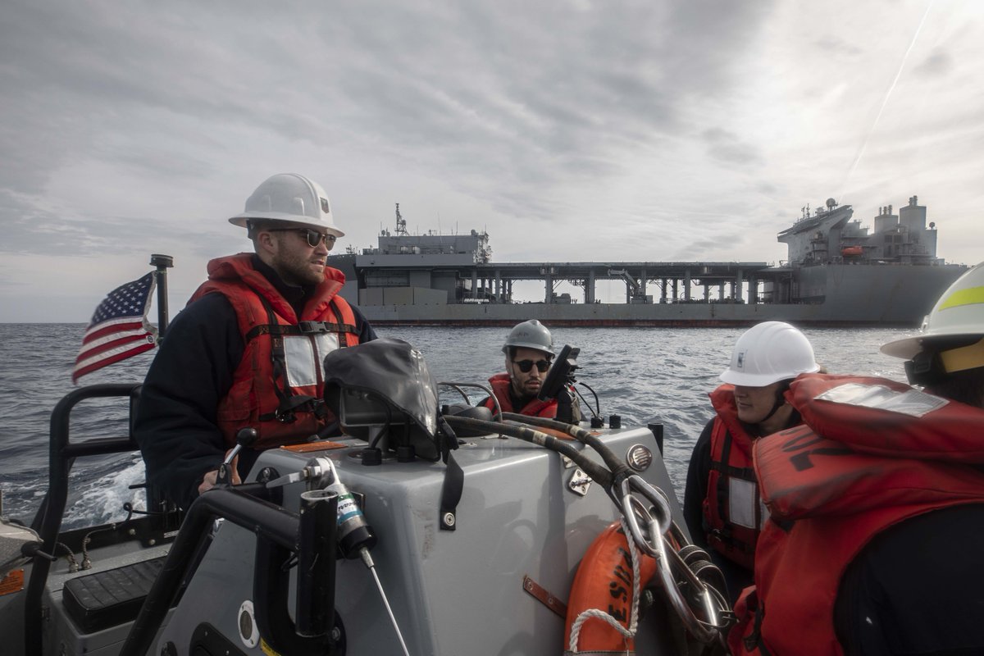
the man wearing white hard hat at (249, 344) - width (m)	0.5
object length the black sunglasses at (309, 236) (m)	0.2
